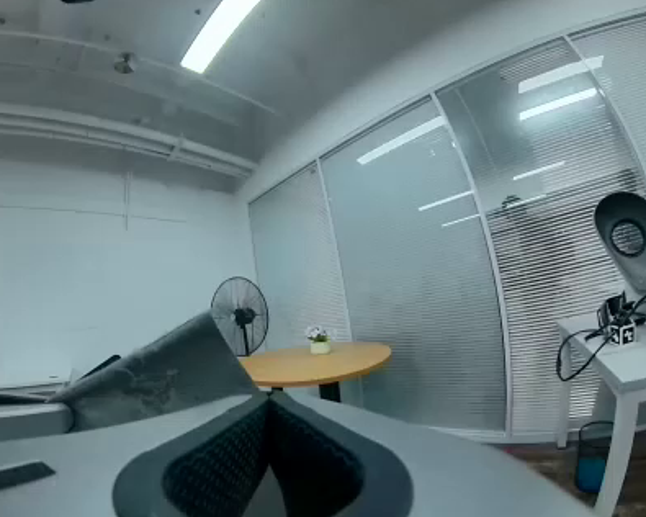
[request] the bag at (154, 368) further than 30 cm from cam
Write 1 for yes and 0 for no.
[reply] 0
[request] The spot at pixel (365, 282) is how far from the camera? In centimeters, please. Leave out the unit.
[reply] 192.3
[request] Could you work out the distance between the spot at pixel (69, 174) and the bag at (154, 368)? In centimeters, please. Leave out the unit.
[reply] 267.5
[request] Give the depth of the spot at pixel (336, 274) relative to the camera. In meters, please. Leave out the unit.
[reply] 2.081
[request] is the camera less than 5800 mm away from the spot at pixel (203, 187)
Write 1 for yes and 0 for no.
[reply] 1
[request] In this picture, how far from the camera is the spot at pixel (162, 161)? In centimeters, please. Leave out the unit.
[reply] 229.5
